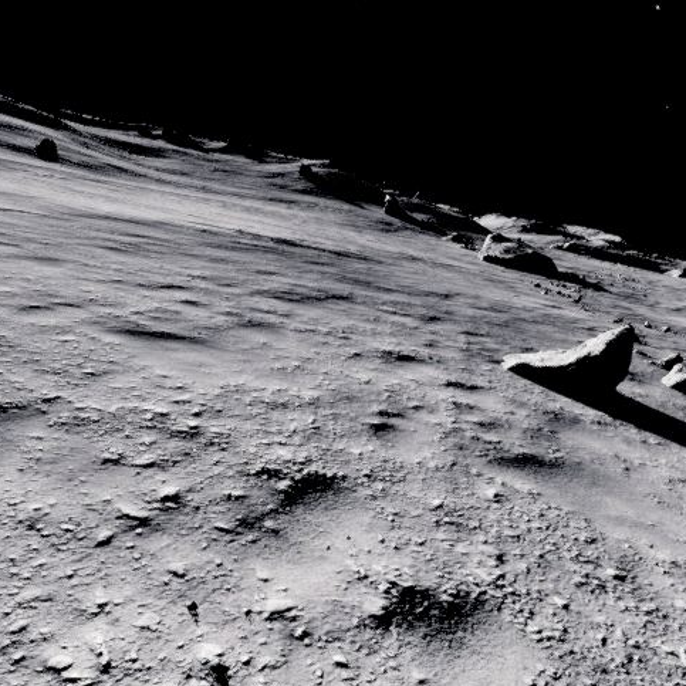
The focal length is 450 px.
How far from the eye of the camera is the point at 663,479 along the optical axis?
460 cm

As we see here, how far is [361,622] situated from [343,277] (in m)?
12.0

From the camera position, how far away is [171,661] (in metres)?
1.54

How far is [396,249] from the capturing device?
29.1 meters

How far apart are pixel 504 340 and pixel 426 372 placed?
179 inches

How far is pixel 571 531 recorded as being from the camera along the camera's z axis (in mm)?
3192

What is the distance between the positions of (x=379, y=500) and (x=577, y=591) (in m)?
1.20

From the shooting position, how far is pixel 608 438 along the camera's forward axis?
5428 millimetres

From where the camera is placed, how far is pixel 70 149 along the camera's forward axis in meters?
47.1

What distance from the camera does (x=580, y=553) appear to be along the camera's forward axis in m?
2.96

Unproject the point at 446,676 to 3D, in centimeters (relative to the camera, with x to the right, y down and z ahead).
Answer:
(42, 137, 180)

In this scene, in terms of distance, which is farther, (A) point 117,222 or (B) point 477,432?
(A) point 117,222

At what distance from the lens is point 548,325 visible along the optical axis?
1354 centimetres

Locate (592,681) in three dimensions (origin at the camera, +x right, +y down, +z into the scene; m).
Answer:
(1.10, 1.49, 1.99)

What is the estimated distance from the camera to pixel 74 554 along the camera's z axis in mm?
1889

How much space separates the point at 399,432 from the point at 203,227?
15516 mm

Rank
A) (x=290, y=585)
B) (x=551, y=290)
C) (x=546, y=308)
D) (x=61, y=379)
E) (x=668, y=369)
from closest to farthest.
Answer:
(x=290, y=585) < (x=61, y=379) < (x=668, y=369) < (x=546, y=308) < (x=551, y=290)

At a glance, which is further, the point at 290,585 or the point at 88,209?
the point at 88,209

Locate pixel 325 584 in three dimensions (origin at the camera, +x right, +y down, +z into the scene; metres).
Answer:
(-0.08, 1.17, 2.12)

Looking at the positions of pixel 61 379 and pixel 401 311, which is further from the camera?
pixel 401 311

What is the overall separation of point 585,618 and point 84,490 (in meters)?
2.73

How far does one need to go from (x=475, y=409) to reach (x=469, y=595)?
10.1 ft

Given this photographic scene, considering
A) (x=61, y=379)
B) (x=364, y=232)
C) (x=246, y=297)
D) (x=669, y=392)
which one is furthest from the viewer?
(x=364, y=232)
